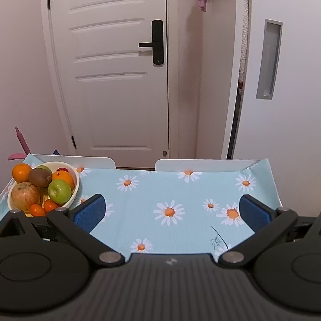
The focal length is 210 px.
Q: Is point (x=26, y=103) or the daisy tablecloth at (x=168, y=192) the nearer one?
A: the daisy tablecloth at (x=168, y=192)
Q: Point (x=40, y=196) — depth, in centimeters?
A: approximately 41.7cm
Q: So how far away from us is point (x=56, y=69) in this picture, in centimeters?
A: approximately 120.3cm
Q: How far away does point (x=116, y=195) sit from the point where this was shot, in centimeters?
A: approximately 46.7cm
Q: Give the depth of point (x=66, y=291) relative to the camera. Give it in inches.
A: approximately 1.7in
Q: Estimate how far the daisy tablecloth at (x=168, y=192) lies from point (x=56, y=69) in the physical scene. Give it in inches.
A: approximately 48.8in
